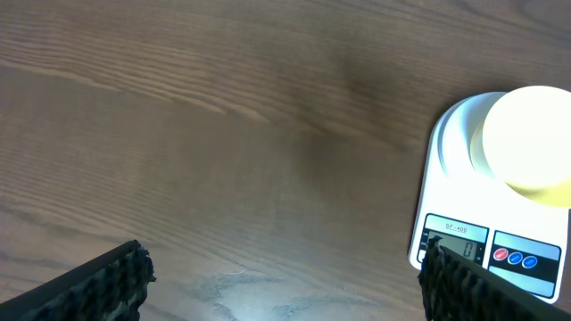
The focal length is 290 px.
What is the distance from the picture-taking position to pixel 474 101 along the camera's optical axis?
0.329m

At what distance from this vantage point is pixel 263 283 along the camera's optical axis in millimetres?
331

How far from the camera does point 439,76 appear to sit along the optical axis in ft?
1.248

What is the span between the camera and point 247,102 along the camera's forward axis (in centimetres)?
38.6

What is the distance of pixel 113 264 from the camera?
0.080 metres

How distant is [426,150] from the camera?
14.08 inches

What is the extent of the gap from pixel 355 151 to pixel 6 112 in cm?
48.5

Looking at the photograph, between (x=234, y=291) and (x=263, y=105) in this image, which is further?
(x=263, y=105)

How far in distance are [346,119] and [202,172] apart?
196mm

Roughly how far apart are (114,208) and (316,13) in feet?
1.241

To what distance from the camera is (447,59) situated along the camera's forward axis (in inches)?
15.18

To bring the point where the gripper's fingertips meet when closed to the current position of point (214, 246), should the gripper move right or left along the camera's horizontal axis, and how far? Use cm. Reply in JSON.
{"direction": "left", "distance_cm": 8.6}

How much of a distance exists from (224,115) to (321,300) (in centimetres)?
25.6

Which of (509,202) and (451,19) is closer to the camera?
(509,202)

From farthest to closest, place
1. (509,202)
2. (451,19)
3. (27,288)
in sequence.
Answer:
1. (451,19)
2. (27,288)
3. (509,202)

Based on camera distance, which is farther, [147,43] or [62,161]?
[147,43]

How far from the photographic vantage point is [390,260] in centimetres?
32.9

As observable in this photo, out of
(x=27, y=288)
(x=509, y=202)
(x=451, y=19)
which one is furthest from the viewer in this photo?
(x=451, y=19)

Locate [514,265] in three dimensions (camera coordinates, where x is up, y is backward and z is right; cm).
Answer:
(-11.1, -30.4, 24.0)

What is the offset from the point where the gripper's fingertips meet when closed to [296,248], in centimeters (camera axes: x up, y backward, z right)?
(-6.9, -24.3, 1.1)

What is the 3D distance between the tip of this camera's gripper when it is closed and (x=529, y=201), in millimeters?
268

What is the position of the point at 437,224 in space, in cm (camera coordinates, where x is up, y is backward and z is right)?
(-7.0, -31.6, 16.4)

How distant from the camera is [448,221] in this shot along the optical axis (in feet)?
1.034

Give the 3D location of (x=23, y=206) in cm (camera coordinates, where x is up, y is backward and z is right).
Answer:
(-5.9, -37.0, -34.1)

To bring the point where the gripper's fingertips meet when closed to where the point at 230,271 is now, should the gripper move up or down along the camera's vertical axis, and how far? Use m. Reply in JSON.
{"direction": "down", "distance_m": 0.095}

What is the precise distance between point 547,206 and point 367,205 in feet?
0.538

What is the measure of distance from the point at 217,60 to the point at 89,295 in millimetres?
380
